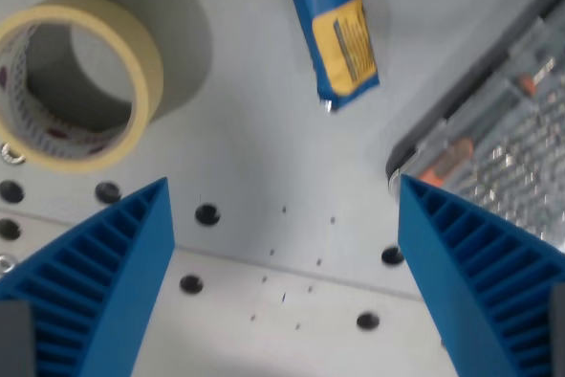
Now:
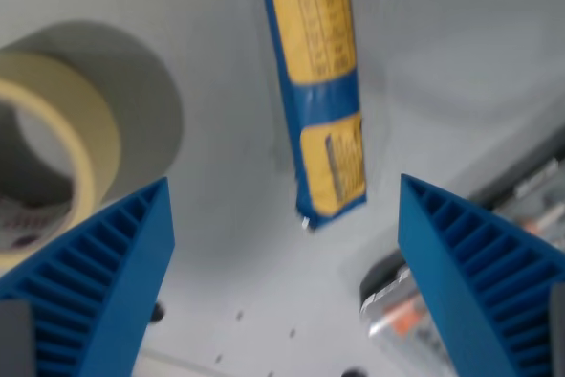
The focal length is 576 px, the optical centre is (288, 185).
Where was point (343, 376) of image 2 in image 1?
[383, 254]
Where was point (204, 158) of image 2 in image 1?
[233, 66]
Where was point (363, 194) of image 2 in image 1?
[375, 76]
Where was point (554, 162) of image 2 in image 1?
[538, 20]
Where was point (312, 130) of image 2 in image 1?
[321, 18]
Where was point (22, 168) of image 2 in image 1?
[84, 98]
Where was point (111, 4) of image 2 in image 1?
out of view
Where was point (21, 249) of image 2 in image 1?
[93, 157]
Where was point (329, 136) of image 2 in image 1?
[336, 20]
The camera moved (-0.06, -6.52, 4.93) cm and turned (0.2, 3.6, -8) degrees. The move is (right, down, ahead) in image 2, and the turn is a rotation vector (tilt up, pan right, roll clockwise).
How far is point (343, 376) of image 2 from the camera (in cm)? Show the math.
Same point in image 1: (383, 254)
Lens distortion: small
With the camera's turn undone = (383, 254) rotated by (-0.2, -3.6, 8) degrees = (336, 265)
Shift in y = 265 - 376 = -111 px
Pixels from centre = 265 - 185 = 80 px
Depth = (focal length * move down - pixels from centre * move ahead) / shift = (576 * (-6.52) - 80 * 4.93) / (-111) = (-3755.52 - 394.4) / (-111) = -4149.92 / (-111) = 37.4 cm
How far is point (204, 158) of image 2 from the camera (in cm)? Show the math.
Same point in image 1: (233, 66)
Lens distortion: small
With the camera's turn undone = (233, 66) rotated by (-0.2, -3.6, 8) degrees = (214, 58)
Shift in y = 58 - 158 = -100 px
Pixels from centre = 58 - 185 = -127 px
Depth = (focal length * move down - pixels from centre * move ahead) / shift = (576 * (-6.52) - (-127) * 4.93) / (-100) = (-3755.52 - (-626.11)) / (-100) = -3129.41 / (-100) = 31.3 cm
